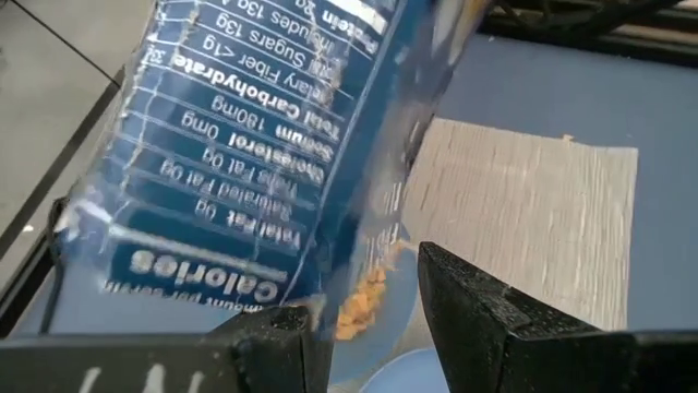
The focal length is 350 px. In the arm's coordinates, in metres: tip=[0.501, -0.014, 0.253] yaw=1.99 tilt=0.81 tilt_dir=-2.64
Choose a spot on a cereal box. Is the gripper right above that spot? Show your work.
Cereal box: at (251, 152)
Going straight down, the gripper lands at: (385, 332)
Gap right in the image ≈ -0.027 m
Gap up in the image ≈ 0.010 m
Image right, in the arm's axes = (cos(yaw), sin(yaw)) = (cos(1.99), sin(1.99)) = (-0.407, 0.913)
Image up, in the arm's axes = (-sin(yaw), cos(yaw)) = (-0.913, -0.407)
Move = gap right × image right + gap up × image up = -0.027 × (-0.407, 0.913) + 0.010 × (-0.913, -0.407) = (0.002, -0.029) m
New position = tip + move = (0.501, -0.014) + (0.002, -0.029) = (0.503, -0.043) m
Length of the move = √(0.002² + (-0.029)²) = 0.029 m
Lined up (within 0.02 m)? 0.029 ≥ 0.02, so no
